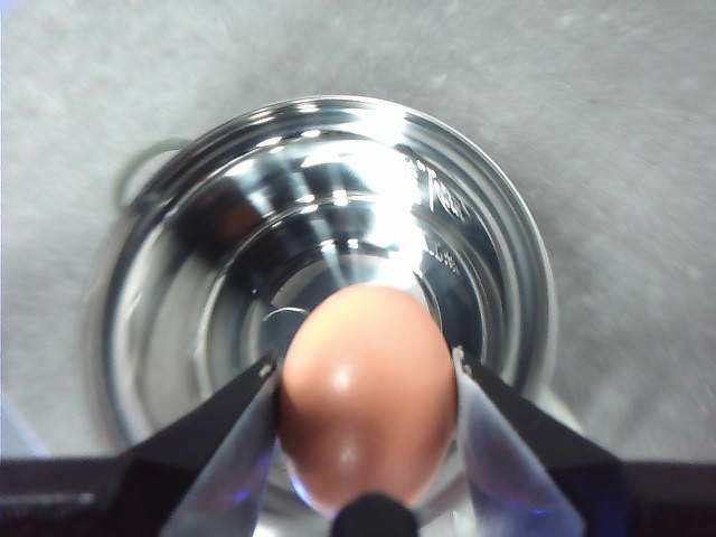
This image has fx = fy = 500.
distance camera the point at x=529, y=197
40 centimeters
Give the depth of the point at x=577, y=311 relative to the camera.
36 centimeters
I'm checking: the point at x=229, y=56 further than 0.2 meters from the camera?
Yes
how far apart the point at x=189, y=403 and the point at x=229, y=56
35 centimeters
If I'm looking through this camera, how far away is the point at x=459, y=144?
27 centimeters
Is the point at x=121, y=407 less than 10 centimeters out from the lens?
No
